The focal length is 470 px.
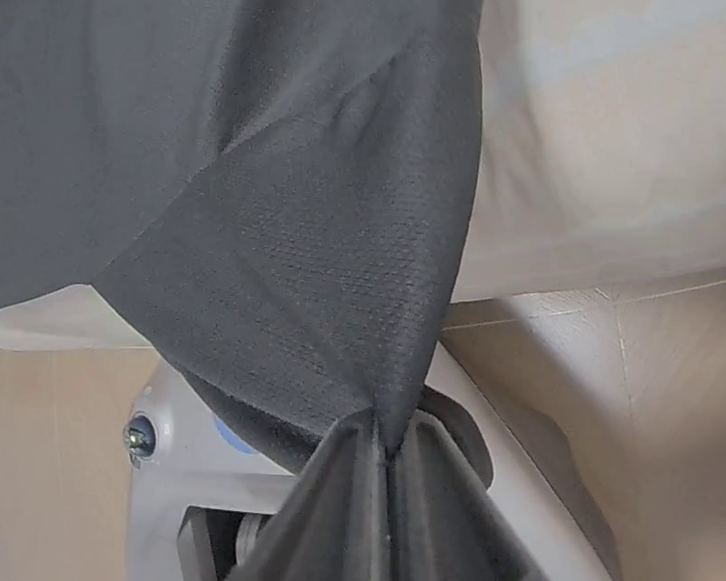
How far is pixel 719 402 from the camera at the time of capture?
433mm

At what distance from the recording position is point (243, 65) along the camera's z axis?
19.1 cm

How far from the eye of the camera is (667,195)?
5.59 inches

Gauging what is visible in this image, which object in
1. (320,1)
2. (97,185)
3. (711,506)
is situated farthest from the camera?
(711,506)

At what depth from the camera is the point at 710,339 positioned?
44.0 centimetres

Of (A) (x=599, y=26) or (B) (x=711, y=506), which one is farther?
(B) (x=711, y=506)

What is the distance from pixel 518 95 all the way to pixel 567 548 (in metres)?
0.317

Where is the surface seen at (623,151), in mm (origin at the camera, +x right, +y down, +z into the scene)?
(86, -42, 136)

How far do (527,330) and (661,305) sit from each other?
15.5cm

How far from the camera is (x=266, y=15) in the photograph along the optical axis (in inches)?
7.44

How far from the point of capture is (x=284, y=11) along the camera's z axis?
0.187 metres

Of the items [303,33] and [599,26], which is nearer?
[599,26]

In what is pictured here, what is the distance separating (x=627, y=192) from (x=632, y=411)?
423 millimetres

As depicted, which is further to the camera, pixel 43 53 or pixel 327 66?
pixel 43 53

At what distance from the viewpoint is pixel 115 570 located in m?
0.929

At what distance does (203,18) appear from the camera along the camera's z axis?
214mm

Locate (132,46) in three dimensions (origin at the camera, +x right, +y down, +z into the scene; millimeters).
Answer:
(-148, -146, 250)

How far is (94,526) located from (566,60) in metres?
1.229

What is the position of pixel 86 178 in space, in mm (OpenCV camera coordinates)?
(-177, -64, 269)

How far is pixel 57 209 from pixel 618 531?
0.615 metres

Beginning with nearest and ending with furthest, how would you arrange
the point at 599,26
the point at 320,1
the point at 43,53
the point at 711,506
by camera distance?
the point at 599,26, the point at 320,1, the point at 43,53, the point at 711,506

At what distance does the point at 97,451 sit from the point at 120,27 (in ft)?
3.167

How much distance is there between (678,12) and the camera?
115mm
